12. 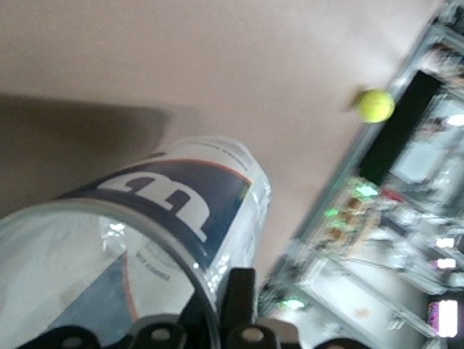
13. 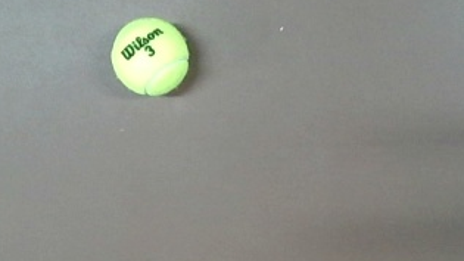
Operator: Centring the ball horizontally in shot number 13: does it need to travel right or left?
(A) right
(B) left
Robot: (A) right
